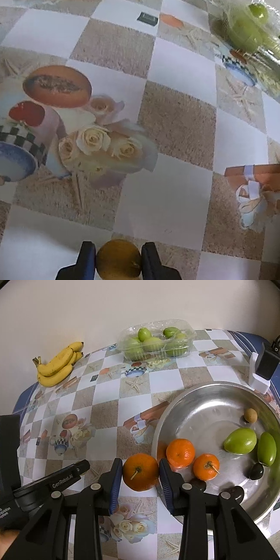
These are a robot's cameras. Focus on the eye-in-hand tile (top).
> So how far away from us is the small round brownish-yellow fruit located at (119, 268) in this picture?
4.1 in
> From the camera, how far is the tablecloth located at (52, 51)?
7.0 in
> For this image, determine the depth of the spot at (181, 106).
7.5 in
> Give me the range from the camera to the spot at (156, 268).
3.6 in
